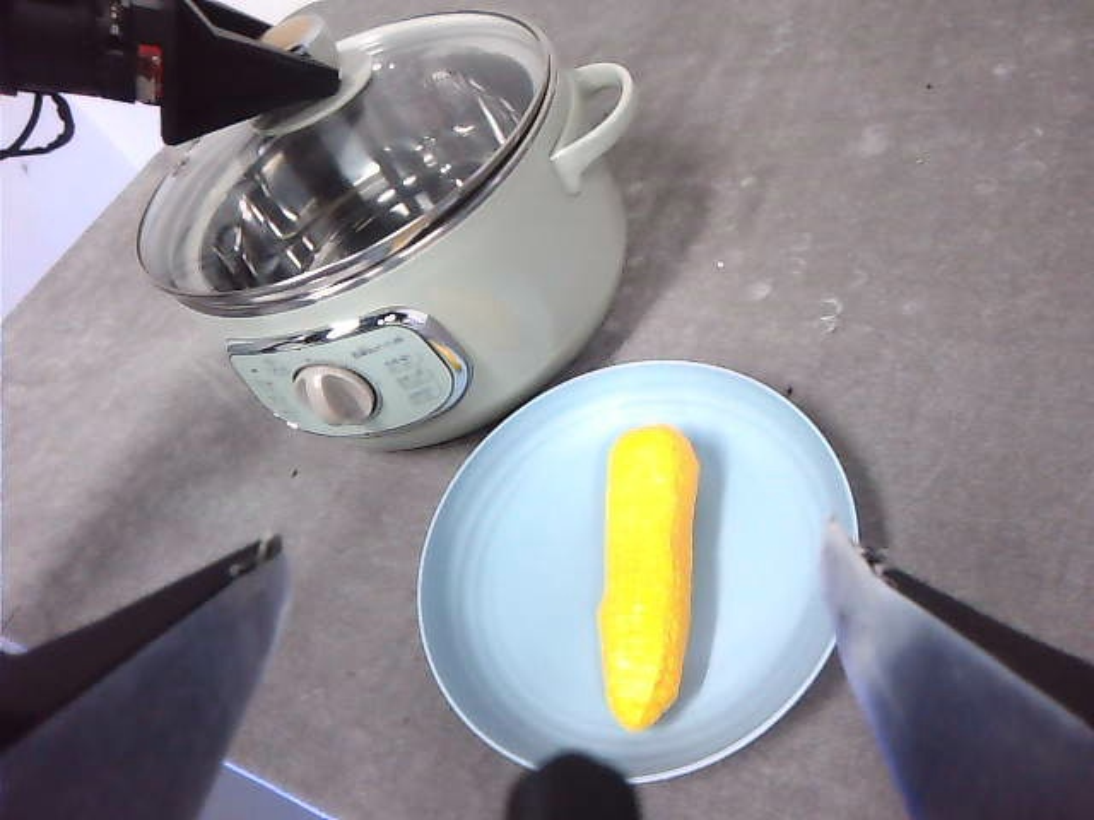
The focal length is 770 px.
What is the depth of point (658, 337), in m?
0.437
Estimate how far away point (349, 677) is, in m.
0.379
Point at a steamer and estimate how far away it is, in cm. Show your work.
Position in the image: (464, 291)
Edges: (230, 354), (634, 86)
Apparent span = sqrt((634 - 230)^2 + (354 - 86)^2) = 485 px
Physical span: about 23.2 cm
Distance from the camera = focal length * physical span / apparent span = 770 * 23.2 / 485 = 36.8 cm
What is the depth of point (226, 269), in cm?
43.3
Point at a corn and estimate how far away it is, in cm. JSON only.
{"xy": [648, 573], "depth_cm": 31.4}
